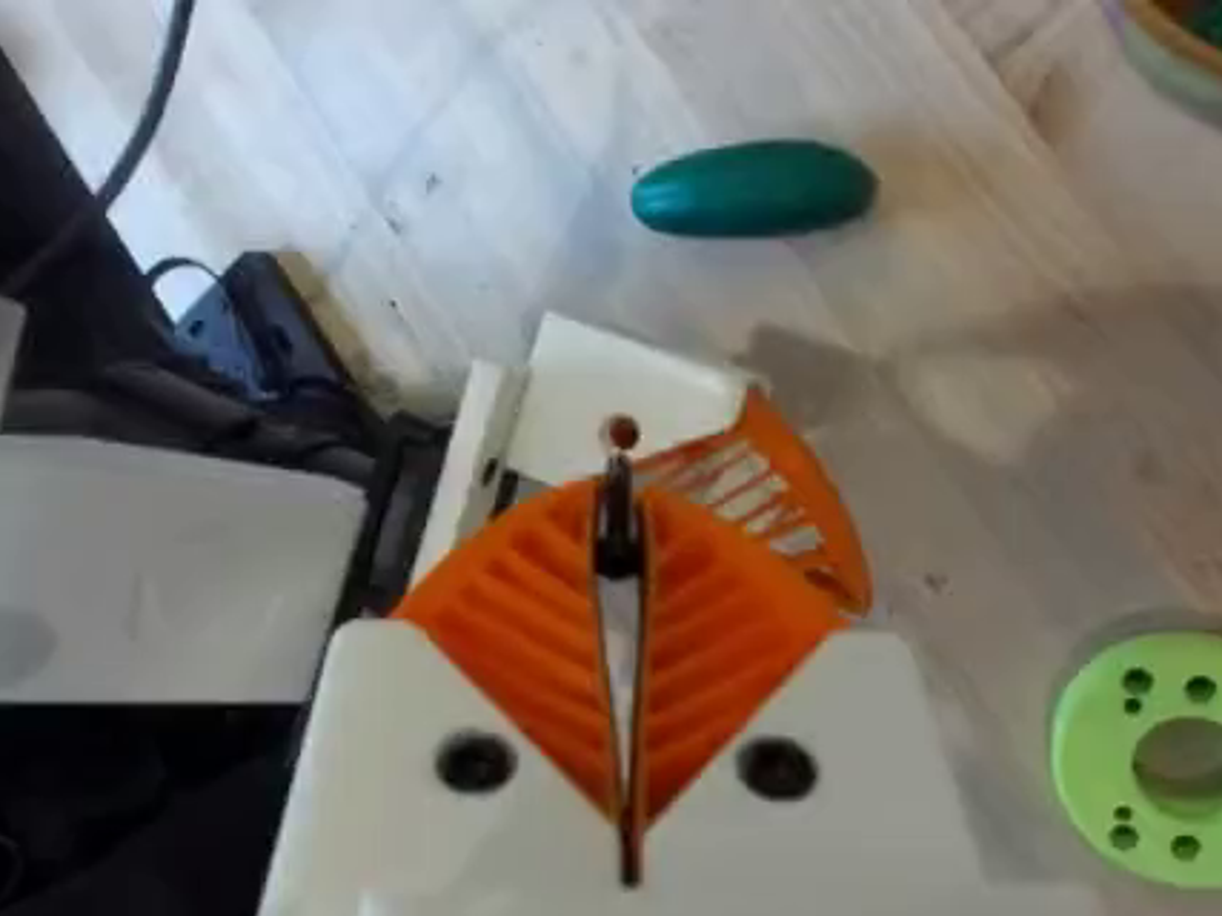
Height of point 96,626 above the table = 251 millimeters.
